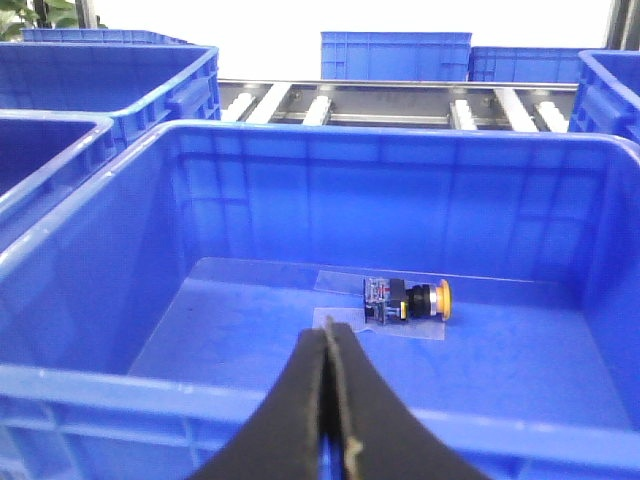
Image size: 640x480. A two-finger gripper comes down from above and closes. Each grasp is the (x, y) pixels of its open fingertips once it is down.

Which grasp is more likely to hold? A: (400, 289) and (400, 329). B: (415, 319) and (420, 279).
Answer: A

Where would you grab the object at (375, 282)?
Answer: [[359, 310], [454, 314]]

